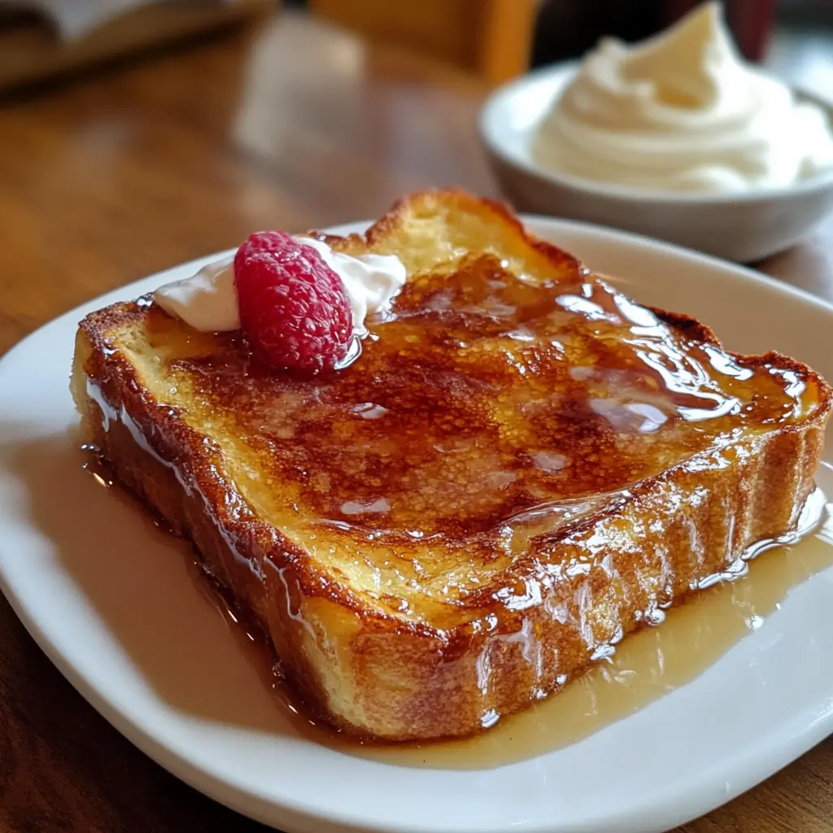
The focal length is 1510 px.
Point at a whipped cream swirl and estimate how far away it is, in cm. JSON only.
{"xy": [220, 290], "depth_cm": 26.0}
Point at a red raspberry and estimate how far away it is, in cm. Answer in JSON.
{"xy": [290, 303], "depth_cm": 25.2}
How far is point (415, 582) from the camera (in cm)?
22.0
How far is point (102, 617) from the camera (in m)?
0.221
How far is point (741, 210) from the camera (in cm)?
32.6
